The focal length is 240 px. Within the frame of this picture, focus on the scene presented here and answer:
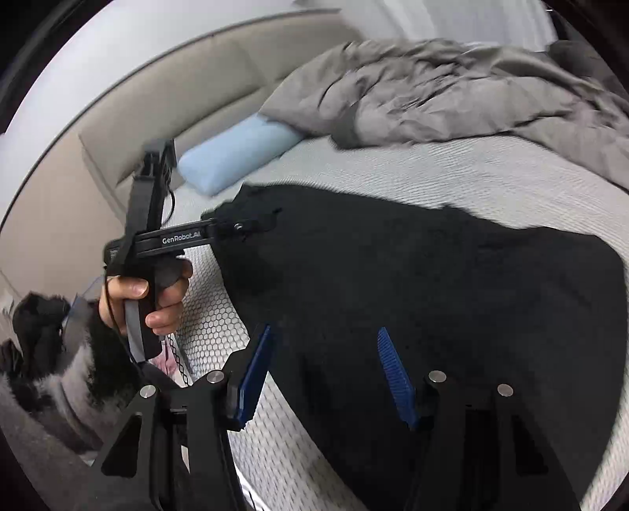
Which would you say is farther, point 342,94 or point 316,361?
point 342,94

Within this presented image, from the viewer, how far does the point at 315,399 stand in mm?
175

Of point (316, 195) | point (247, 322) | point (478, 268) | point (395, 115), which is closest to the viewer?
point (478, 268)

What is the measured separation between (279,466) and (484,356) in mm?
173

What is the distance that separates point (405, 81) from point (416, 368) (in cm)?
74.3

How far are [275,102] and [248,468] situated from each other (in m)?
0.886

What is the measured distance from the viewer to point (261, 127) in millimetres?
695

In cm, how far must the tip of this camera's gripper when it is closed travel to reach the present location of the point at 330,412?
8.3

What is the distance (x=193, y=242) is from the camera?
165mm

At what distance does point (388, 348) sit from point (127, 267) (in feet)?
0.686

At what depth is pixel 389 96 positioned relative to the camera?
509mm

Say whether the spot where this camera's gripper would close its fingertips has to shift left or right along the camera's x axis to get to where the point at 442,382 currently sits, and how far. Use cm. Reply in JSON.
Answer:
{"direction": "right", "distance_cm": 4.1}

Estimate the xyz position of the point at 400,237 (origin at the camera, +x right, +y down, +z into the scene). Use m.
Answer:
(0.081, -0.032, 0.243)

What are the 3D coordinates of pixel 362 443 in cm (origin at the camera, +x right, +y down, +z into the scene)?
(2.7, 12.4, 13.5)

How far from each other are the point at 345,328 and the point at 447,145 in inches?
17.85

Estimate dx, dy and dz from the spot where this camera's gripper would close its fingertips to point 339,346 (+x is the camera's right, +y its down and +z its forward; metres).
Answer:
(0.013, 0.032, 0.071)

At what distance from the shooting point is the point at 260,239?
1.134 ft

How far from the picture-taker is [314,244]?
29.3 centimetres

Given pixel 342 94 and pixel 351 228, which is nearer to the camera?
pixel 351 228

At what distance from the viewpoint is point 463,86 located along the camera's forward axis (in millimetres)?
381

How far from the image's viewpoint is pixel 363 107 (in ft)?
1.717

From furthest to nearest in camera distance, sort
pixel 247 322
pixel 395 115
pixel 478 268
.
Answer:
pixel 395 115, pixel 247 322, pixel 478 268

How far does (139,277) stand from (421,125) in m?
0.590

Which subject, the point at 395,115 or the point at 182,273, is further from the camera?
the point at 395,115

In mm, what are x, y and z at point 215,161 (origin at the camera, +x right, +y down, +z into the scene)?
(-345, -339, 659)

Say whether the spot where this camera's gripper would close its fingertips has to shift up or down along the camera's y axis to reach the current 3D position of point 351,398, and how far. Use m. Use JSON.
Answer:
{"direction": "down", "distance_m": 0.065}

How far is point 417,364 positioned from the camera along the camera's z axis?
0.084 m
